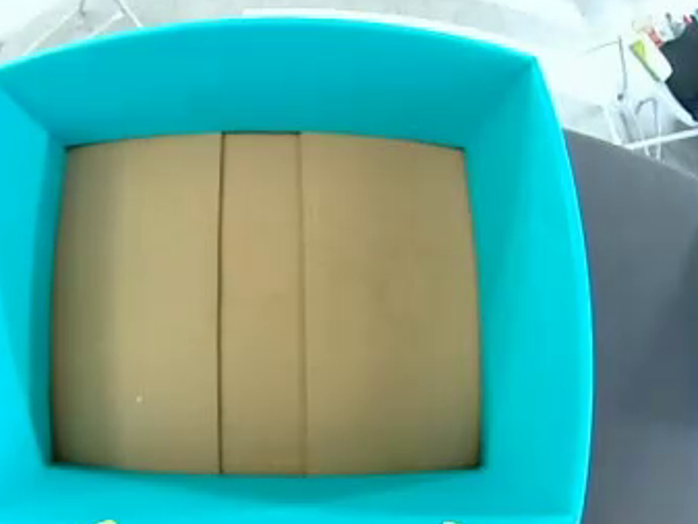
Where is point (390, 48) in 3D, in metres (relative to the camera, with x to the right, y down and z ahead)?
(0.031, -0.142, 0.264)

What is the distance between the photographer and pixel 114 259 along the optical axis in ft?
1.041

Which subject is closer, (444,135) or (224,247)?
(224,247)

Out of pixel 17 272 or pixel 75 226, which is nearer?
pixel 17 272

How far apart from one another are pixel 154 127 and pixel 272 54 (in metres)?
0.131

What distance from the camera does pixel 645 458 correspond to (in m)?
0.366

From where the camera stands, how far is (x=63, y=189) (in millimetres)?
323

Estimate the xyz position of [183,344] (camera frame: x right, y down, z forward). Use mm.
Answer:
(-125, 60, 312)

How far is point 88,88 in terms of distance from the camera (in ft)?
0.860

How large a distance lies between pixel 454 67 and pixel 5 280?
0.342 m

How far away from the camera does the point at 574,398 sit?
8.69 inches

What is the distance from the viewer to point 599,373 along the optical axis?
0.373 m

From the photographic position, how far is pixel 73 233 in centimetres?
31.6

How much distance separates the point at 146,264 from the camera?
0.321 meters

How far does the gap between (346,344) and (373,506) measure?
12.8 cm

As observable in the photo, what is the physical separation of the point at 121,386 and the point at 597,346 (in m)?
0.432

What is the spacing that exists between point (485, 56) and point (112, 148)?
303mm

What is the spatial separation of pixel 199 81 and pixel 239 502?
0.289 metres

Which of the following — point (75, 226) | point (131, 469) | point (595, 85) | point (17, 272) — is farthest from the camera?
point (595, 85)

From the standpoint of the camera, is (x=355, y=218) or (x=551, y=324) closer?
(x=551, y=324)

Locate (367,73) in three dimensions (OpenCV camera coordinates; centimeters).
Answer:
(1.7, -13.4, 29.1)

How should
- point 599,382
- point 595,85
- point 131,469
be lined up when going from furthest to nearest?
1. point 595,85
2. point 599,382
3. point 131,469

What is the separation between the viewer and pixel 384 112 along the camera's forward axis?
340 millimetres
